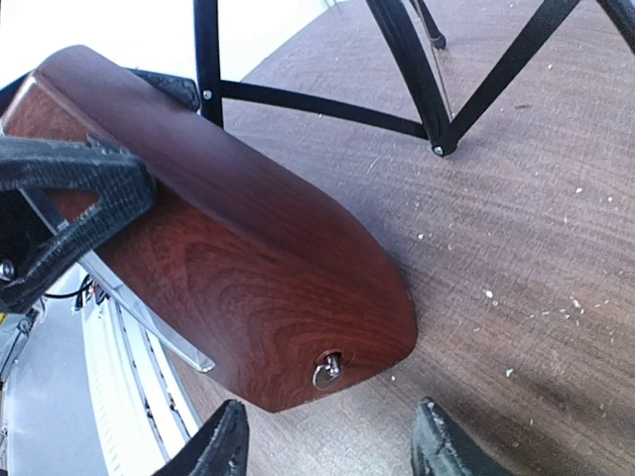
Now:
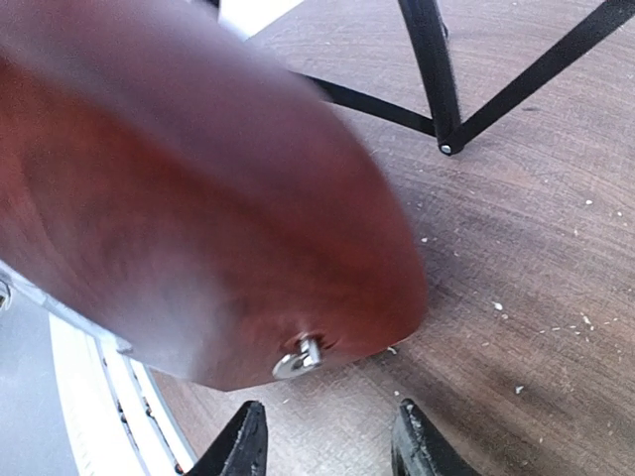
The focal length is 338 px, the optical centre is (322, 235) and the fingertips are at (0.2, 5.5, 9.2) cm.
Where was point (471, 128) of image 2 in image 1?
[459, 128]
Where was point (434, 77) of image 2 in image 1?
[417, 85]
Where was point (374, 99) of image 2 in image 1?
[372, 112]
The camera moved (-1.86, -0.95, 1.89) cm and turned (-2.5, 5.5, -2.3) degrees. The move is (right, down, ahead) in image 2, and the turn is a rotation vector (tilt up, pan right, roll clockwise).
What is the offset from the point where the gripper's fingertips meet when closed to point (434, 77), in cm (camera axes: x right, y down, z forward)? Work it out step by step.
In image 1: (417, 85)
Lens distortion: noticeable, but triangulation still works here
With the camera's turn undone = (417, 85) rotated by (2.5, -5.5, 2.3) degrees = (391, 74)
Shift in x = 391 - 434 = -43 px
Pixels from centre = 391 - 322 = 69 px
Depth = (focal length * move right - pixels from centre * move ahead) / shift = (338 * (-1.86) - 69 * 1.89) / (-43) = (-628.68 - 130.41) / (-43) = -759.09 / (-43) = 17.7 cm
Right of the camera ~ 6.6 cm
Down from the camera ~ -9.4 cm
From the fingertips = (right, down, depth) - fingertips = (6.6, -9.4, 17.7) - (0.2, 5.5, 9.2) = (6.4, -14.9, 8.5) cm
Would closing now pinch that exact spot? no
